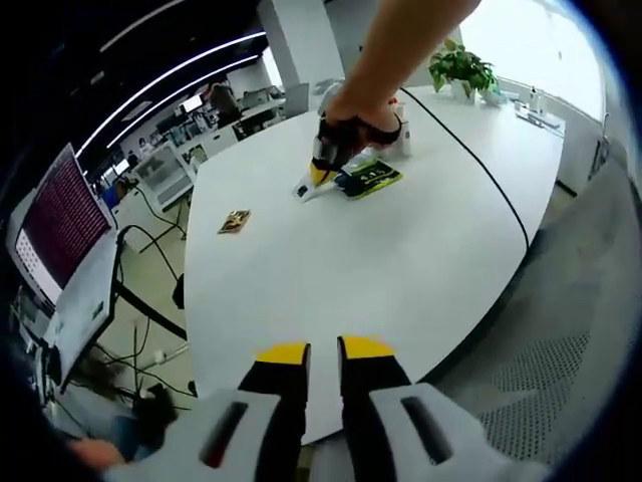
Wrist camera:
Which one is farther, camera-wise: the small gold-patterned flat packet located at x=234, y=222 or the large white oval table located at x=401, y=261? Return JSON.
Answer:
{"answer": "small gold-patterned flat packet"}
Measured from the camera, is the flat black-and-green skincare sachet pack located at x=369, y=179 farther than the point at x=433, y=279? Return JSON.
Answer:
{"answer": true}
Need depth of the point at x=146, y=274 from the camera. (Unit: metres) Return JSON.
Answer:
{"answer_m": 1.683}
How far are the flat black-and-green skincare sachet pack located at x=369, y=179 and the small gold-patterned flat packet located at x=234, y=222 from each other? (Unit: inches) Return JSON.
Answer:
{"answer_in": 11.1}
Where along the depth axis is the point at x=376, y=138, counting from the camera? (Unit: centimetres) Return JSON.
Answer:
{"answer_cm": 25.2}
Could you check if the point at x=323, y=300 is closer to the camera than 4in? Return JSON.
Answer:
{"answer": false}
